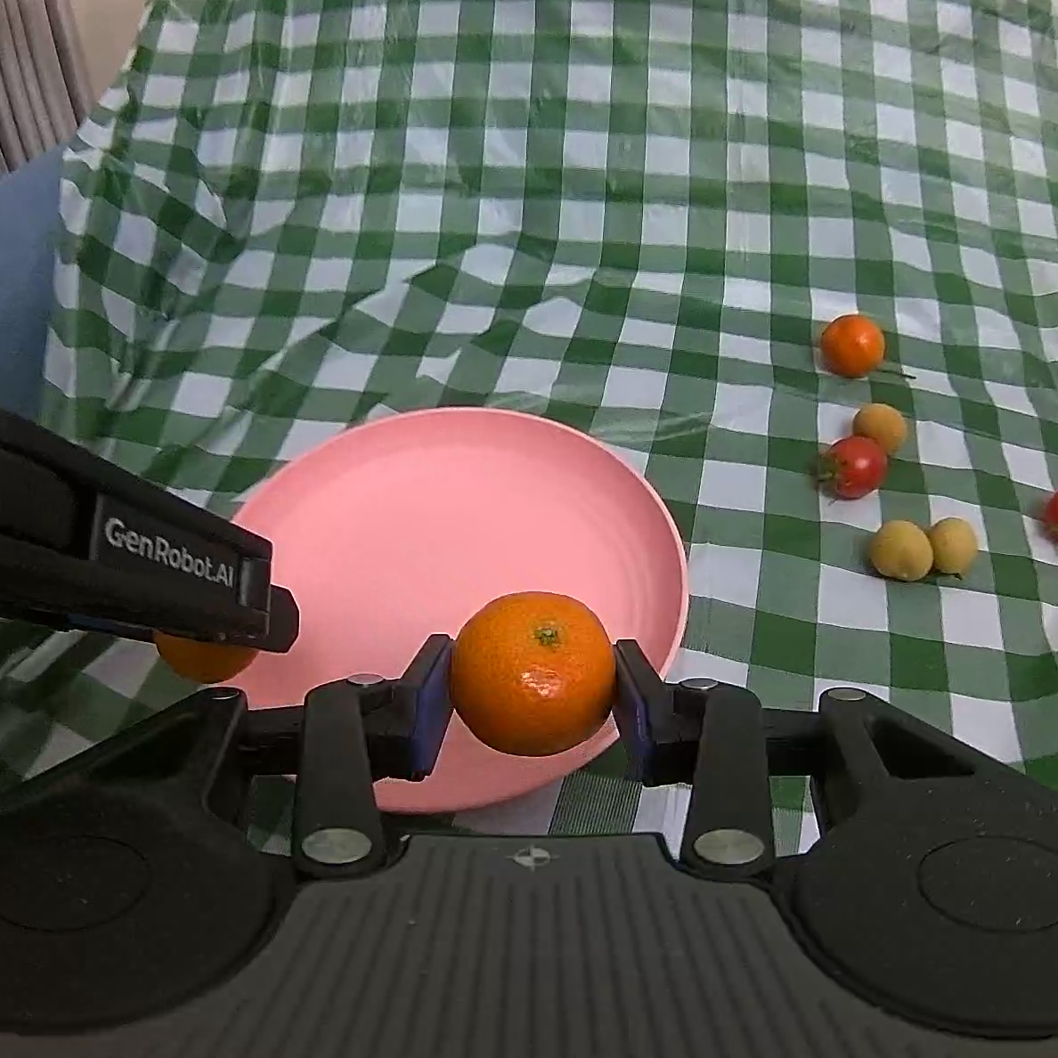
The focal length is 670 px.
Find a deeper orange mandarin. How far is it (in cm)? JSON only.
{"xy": [533, 673], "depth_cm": 12.1}
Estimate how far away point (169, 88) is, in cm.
40.4
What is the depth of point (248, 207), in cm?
44.8
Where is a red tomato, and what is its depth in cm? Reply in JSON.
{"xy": [854, 467], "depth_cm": 29.5}
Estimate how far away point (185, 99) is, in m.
0.413
